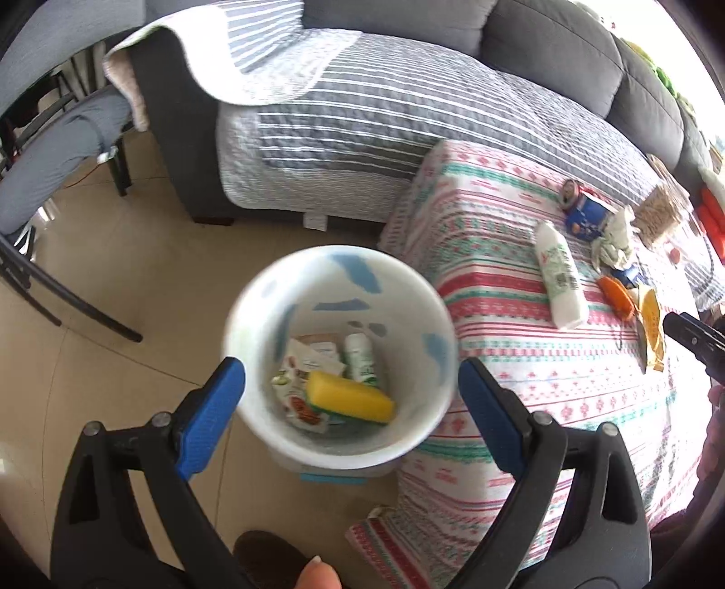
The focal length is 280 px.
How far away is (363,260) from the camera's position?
0.255m

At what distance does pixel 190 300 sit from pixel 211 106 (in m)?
0.402

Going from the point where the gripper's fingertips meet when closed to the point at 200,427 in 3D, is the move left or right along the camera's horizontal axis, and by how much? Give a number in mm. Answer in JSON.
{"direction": "left", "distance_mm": 46}

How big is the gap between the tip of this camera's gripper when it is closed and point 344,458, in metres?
0.092

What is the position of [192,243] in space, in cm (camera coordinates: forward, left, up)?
(62.0, 40.1, 10.3)

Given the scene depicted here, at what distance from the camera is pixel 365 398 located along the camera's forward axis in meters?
0.258

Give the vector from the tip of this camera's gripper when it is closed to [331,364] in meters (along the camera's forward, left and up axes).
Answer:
(0.199, 0.023, -0.061)

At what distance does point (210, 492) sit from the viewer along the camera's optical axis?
1.164 feet

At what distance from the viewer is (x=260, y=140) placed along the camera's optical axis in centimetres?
38.4

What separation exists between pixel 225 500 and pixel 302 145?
2.061 feet

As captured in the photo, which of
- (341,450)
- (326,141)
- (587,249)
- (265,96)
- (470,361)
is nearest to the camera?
(470,361)

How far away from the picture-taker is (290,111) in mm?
351

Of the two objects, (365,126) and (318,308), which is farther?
(365,126)

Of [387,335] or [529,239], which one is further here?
[387,335]

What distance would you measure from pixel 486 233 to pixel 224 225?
0.616m

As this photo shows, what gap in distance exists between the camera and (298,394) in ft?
0.982

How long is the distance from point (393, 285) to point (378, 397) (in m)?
0.113

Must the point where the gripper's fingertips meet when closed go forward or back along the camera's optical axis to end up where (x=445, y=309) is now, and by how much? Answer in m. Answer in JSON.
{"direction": "forward", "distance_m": 0.100}

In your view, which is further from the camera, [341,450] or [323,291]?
[323,291]

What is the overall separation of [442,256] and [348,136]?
242 mm

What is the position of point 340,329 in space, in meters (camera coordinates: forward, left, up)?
(0.367, 0.014, -0.059)

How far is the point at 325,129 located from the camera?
0.370m

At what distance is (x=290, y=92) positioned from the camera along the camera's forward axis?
1.062 feet

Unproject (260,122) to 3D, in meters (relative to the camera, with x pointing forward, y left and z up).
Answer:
(0.361, 0.139, 0.249)

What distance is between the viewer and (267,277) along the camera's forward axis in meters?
0.228

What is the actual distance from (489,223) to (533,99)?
52.7 cm

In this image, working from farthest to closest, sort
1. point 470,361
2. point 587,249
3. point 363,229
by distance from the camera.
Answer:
point 363,229 > point 587,249 > point 470,361
